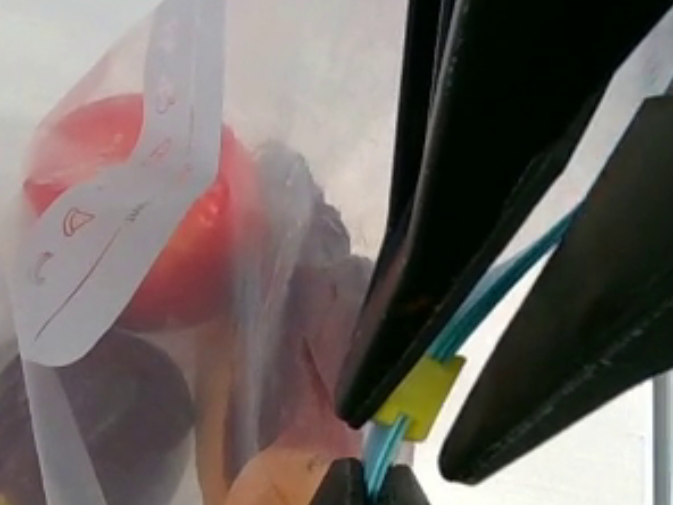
Find the distance between the point at 580,280 and the camera. Roughly is fine.
Answer:
11 cm.
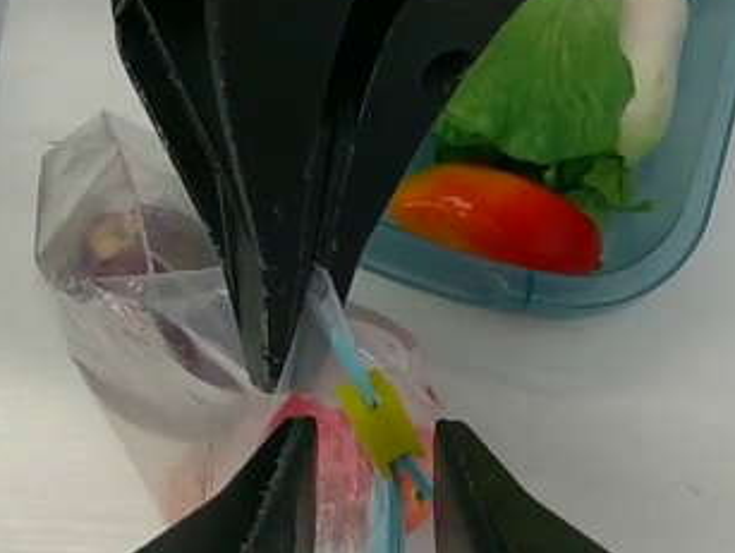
Find the distance between the point at 209,156 and the camera. Roughly is fine.
Answer:
18 cm.
